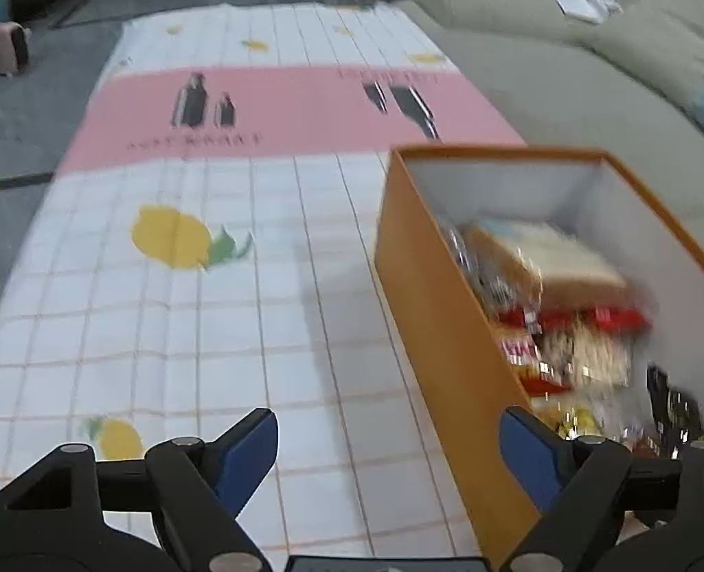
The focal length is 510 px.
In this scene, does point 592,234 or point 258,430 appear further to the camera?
point 592,234

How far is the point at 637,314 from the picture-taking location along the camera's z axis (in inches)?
14.81

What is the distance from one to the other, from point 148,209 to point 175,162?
0.089 metres

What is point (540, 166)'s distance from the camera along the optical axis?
40.9cm

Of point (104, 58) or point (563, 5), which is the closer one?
point (563, 5)

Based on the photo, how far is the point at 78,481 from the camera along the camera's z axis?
77 millimetres

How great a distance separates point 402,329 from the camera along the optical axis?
0.377 meters

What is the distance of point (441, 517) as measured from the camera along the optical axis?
0.944 ft

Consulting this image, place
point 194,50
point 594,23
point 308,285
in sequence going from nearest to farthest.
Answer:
point 308,285 → point 194,50 → point 594,23

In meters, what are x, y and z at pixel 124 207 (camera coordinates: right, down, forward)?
(-0.225, -0.078, 0.470)

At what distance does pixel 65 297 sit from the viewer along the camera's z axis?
1.257 ft

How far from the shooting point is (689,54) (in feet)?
2.662

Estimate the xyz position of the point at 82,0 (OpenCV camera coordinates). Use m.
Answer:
(-1.759, -1.828, 2.589)

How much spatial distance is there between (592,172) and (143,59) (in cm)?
72.4

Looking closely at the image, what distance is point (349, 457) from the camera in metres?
0.313

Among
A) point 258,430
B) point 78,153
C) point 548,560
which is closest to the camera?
point 548,560

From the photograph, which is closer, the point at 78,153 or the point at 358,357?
the point at 358,357

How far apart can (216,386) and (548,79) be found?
80.9 centimetres

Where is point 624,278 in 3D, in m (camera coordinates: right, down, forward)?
(0.226, -0.007, 0.384)

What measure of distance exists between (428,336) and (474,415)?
0.071 metres

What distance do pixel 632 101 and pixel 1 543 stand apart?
103.1cm

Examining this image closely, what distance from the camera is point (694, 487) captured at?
0.069 m

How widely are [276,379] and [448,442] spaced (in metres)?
0.125
